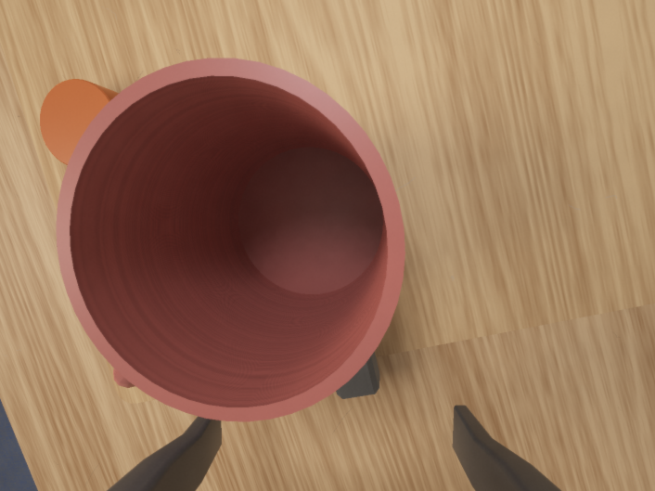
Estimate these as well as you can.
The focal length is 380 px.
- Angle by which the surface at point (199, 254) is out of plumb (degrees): 1
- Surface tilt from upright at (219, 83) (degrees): 0
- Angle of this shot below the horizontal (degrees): 79
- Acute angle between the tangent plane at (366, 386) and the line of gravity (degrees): 89
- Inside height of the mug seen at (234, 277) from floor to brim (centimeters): 11.0
